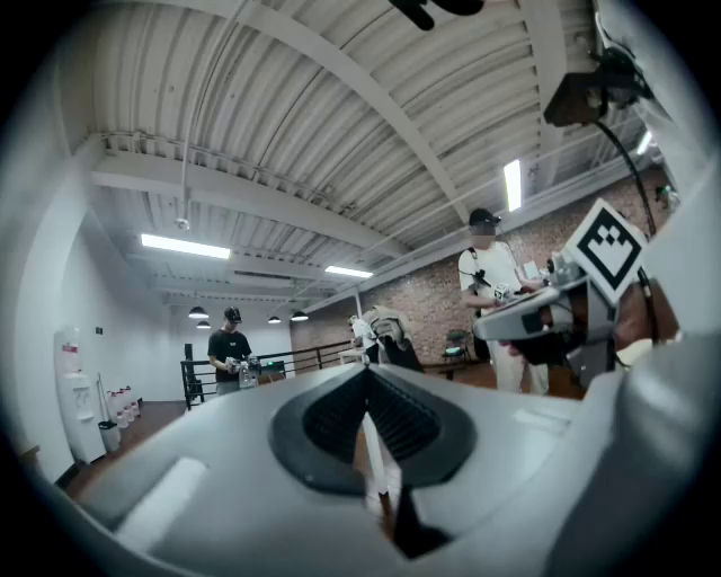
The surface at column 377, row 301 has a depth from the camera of 16.4ft.
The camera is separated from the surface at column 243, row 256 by 10.4ft.
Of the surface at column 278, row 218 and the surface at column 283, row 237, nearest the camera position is the surface at column 278, row 218.
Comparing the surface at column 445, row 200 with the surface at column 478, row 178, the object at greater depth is the surface at column 445, row 200.
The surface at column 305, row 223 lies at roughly 7.3ft from the camera.
